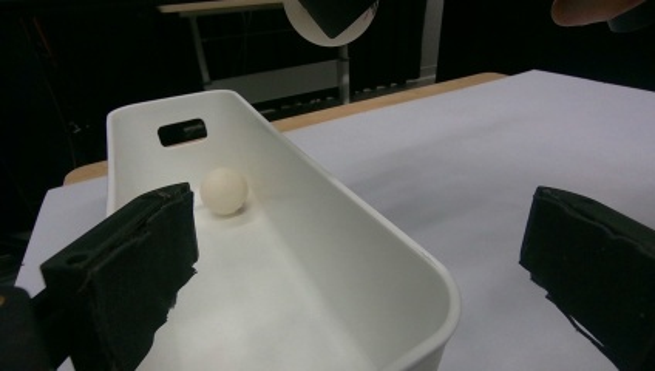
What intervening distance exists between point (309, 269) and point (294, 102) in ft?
7.201

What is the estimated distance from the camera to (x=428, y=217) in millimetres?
282

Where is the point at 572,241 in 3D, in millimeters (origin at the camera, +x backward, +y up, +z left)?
(-76, -13, -56)

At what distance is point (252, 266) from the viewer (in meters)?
0.241

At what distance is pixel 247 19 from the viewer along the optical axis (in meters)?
1.999

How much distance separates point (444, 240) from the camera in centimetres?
25.6

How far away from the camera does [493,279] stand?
0.725 feet

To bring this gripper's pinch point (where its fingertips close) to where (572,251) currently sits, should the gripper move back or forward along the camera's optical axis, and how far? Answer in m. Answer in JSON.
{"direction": "back", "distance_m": 0.038}

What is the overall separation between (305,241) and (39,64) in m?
1.334

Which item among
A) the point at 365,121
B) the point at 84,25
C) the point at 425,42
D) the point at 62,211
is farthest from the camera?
the point at 425,42

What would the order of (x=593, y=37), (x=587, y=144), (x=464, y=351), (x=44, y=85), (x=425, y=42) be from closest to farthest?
(x=464, y=351)
(x=587, y=144)
(x=593, y=37)
(x=44, y=85)
(x=425, y=42)

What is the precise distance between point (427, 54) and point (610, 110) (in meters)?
2.619

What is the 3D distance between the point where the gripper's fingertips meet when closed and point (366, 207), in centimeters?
2.0

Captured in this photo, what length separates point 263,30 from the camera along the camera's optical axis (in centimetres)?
208.4

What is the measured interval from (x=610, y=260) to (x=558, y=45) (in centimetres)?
116.7

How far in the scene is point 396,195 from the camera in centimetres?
31.2

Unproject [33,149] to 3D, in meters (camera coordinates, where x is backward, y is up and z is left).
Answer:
(-1.157, 0.128, 1.024)

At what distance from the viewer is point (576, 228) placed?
7.4cm

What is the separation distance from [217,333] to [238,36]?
2.121 m

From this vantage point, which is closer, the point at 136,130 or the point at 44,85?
the point at 136,130

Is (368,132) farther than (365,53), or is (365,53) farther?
(365,53)

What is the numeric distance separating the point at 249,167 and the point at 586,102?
0.502m

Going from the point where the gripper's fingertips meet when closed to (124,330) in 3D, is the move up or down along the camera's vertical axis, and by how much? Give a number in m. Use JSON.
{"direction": "down", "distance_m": 0.016}

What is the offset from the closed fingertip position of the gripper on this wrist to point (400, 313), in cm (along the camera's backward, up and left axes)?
(-1.5, -4.2, -1.9)

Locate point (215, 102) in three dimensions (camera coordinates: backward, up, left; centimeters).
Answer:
(-29.7, 7.4, 10.0)

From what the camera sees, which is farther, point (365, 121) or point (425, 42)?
point (425, 42)

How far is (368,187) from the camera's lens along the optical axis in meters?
0.326
